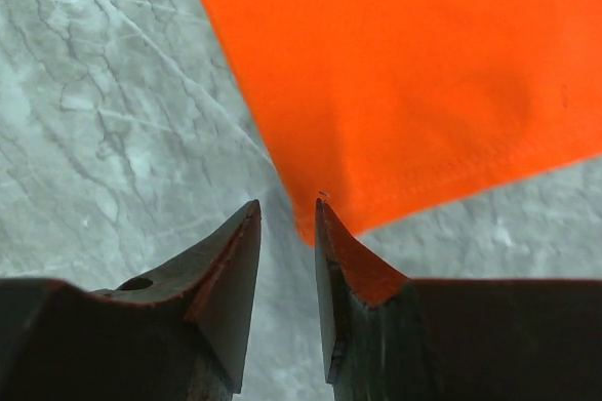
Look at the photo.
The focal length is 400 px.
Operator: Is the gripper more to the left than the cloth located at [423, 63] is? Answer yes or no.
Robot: Yes.
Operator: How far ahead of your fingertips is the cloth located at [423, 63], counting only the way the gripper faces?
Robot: 3.4 cm.
